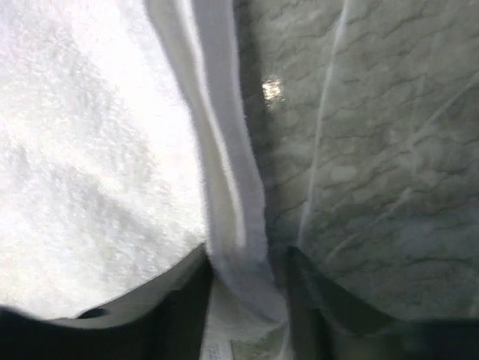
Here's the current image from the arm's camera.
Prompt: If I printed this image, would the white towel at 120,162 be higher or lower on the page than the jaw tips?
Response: The white towel at 120,162 is higher in the image.

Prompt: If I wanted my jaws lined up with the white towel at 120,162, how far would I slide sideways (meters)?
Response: Looks like 0.060 meters to the left.

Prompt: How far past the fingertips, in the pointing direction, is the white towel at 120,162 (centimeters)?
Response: 3.4 centimeters or so.

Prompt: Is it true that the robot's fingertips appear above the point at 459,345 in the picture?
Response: Yes.

